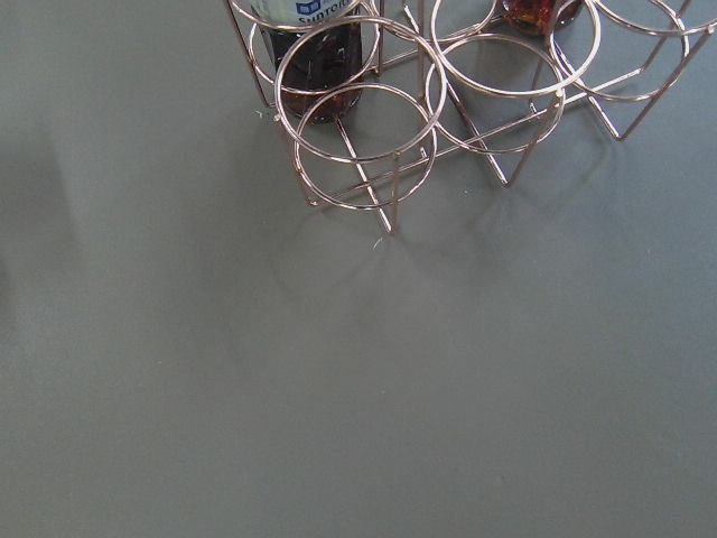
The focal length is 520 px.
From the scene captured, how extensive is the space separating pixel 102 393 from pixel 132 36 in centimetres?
28.7

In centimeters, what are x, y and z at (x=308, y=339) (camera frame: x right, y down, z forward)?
(-3.4, 4.5, 35.0)

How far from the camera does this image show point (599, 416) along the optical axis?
0.327m

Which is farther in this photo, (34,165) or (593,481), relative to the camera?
(34,165)

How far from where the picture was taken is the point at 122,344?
356mm

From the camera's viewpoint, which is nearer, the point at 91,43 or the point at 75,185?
the point at 75,185

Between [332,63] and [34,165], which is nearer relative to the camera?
[332,63]

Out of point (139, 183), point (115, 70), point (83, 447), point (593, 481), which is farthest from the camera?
point (115, 70)

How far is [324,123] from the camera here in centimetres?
39.3

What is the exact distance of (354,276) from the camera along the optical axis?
1.184ft

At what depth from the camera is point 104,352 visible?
355mm

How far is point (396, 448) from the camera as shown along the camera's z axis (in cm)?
32.8

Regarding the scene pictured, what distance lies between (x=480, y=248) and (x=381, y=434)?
0.465 ft

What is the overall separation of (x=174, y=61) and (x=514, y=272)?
313mm

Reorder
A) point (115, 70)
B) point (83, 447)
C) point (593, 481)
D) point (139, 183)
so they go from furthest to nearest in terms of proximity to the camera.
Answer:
point (115, 70) > point (139, 183) > point (83, 447) > point (593, 481)

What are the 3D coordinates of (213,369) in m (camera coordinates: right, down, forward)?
(-0.097, 0.065, 0.348)

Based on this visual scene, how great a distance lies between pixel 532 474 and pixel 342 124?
0.273 metres

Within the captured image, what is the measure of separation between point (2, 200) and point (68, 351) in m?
0.134

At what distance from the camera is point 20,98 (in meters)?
0.416

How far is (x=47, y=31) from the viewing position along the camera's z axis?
43.3 centimetres

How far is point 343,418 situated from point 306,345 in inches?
2.10

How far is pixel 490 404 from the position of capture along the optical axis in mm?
333

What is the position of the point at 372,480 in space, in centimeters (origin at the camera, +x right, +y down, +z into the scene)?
(0.8, 12.9, 32.4)
